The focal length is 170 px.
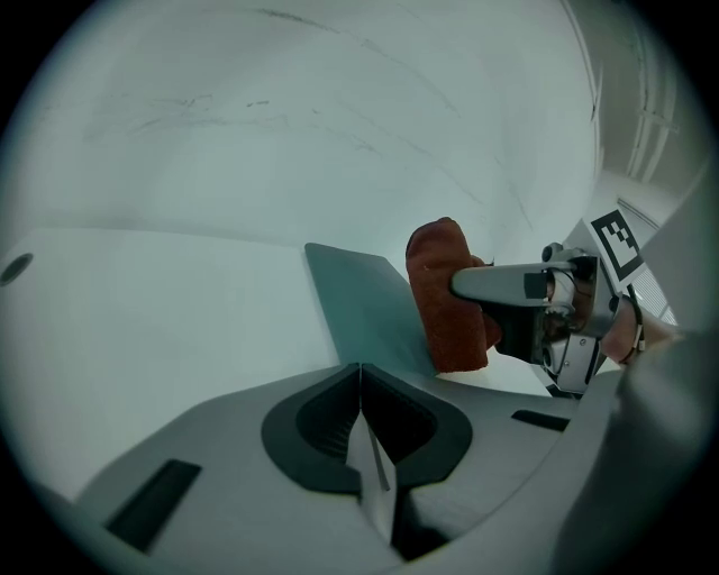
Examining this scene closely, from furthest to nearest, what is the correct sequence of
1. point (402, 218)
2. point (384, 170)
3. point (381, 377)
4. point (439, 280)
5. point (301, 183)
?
1. point (402, 218)
2. point (384, 170)
3. point (301, 183)
4. point (439, 280)
5. point (381, 377)

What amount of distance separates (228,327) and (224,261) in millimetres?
95

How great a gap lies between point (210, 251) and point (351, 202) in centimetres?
20.4

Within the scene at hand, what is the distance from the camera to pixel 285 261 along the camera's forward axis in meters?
0.208

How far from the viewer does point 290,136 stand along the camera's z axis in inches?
6.37

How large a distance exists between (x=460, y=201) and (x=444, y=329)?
1.044ft

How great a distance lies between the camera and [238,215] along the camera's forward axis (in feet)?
0.631

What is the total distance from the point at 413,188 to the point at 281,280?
0.850 feet

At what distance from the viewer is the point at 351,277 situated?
0.214 m

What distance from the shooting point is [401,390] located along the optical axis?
7.2 cm

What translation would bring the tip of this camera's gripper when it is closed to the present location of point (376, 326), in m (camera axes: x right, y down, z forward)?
(0.008, -0.014, 0.052)

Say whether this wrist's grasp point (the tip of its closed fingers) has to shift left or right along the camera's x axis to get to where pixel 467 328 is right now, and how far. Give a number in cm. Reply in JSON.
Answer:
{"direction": "right", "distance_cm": 8.4}

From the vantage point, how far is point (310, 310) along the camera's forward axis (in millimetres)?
157

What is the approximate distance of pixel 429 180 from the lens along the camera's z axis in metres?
0.264

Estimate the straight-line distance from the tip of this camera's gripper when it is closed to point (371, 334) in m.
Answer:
0.043

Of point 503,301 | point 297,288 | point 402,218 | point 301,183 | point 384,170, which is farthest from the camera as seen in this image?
point 402,218

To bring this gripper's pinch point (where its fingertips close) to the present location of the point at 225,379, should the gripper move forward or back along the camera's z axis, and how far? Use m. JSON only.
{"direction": "back", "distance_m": 0.028}

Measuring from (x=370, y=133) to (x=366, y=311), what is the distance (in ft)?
0.793

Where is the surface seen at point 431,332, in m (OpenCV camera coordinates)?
(0.066, 0.043, 0.146)

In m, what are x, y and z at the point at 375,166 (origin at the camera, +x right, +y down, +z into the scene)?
(0.023, -0.180, 0.223)

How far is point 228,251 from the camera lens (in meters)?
0.178

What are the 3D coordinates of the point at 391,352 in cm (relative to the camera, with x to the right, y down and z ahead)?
(2.7, 5.8, 14.3)

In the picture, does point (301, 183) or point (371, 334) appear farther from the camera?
point (301, 183)

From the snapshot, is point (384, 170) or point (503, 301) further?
point (384, 170)

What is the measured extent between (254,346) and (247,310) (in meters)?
0.037

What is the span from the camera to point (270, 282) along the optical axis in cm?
16.7

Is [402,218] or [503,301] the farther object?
[402,218]
